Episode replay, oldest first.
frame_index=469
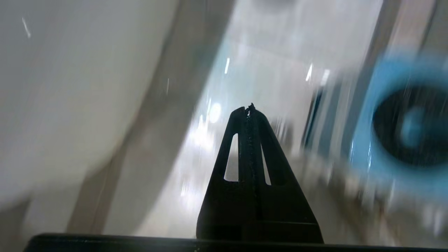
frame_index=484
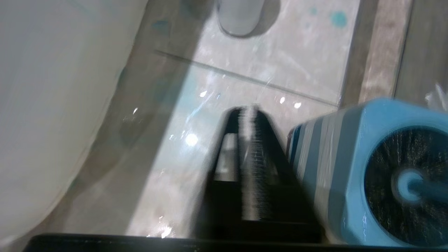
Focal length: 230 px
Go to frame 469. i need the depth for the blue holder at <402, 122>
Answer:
Approximately 18.1 centimeters.
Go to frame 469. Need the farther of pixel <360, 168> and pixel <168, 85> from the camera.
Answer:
It's pixel <168, 85>.
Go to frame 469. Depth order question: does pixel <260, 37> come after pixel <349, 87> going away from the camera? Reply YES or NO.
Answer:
YES
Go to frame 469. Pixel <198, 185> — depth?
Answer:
I'd estimate 34.5 centimeters.
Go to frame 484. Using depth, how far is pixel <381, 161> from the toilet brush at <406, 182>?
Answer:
I get 2.3 centimeters.
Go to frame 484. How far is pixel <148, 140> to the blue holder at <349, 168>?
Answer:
Roughly 23.5 centimeters in a straight line.
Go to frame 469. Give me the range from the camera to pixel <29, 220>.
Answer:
Close to 36.6 centimeters.
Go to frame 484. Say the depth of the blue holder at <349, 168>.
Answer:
It's about 15.3 centimeters away.
